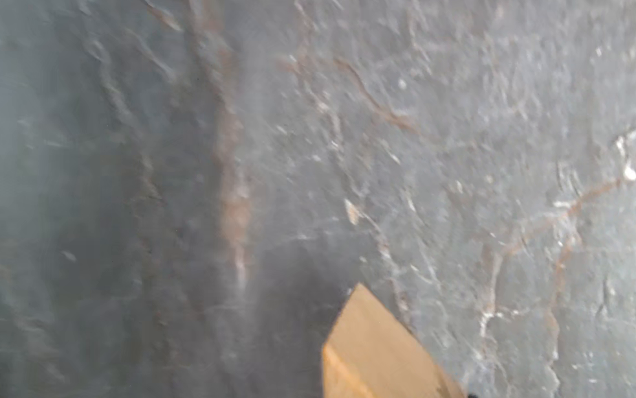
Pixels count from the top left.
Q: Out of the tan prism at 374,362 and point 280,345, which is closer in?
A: the tan prism at 374,362
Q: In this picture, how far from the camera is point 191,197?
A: 15.2 centimetres
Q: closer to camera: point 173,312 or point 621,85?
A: point 621,85
